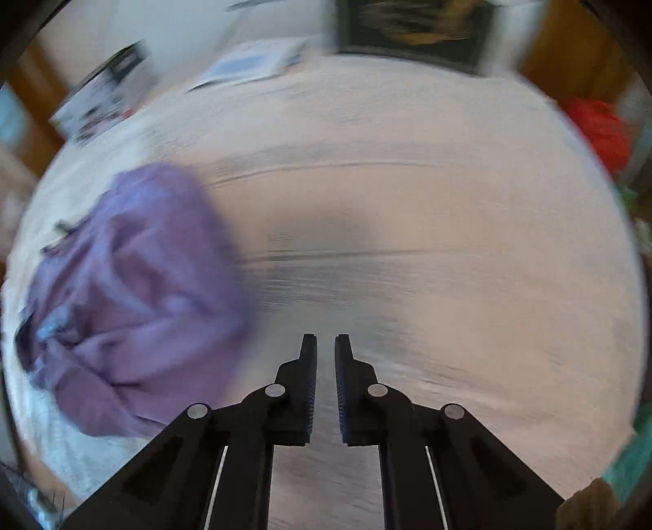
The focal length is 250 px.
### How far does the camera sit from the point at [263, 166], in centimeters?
22.1

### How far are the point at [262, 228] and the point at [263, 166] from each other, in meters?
0.069

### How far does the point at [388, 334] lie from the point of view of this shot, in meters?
0.170

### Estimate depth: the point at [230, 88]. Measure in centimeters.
28.3

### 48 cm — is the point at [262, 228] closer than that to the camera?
Yes

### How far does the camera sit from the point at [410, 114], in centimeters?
23.5

